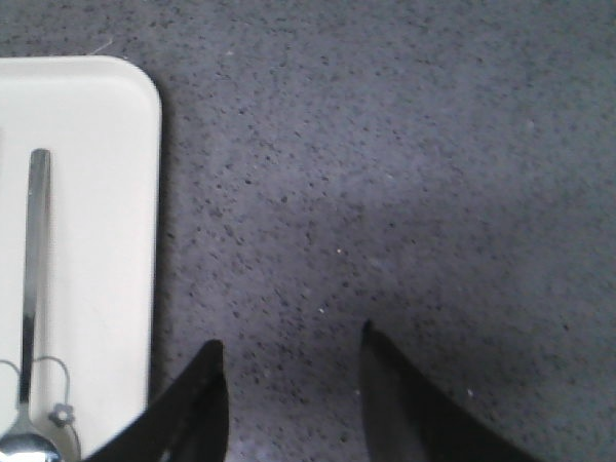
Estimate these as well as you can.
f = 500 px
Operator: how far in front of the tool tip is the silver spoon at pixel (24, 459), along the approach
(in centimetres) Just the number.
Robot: 7.8
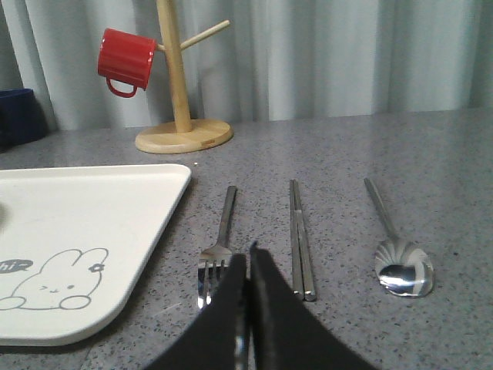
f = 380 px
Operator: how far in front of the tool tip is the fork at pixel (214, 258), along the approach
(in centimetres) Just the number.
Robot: 13.4
